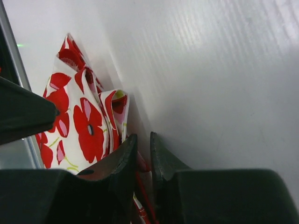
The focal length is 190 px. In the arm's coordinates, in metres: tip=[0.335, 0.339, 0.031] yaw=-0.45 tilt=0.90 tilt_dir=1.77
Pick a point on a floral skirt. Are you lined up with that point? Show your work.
Floral skirt: at (86, 121)
Spot straight below the gripper: (144, 137)
Offset right in the image ≈ -0.058 m
Offset up in the image ≈ 0.008 m
Image right, in the arm's axes = (cos(yaw), sin(yaw)) = (cos(-0.45), sin(-0.45)) = (0.900, -0.435)
Image up, in the arm's axes = (-sin(yaw), cos(yaw)) = (0.435, 0.900)
Move = offset right × image right + offset up × image up = -0.058 × (0.900, -0.435) + 0.008 × (0.435, 0.900) = (-0.049, 0.032) m
Goal = tip + move = (0.335, 0.339) + (-0.049, 0.032) = (0.286, 0.371) m
Length of the move = √((-0.049)² + 0.032²) = 0.059 m
Lined up (within 0.02 m)? 0.059 ≥ 0.02, so no
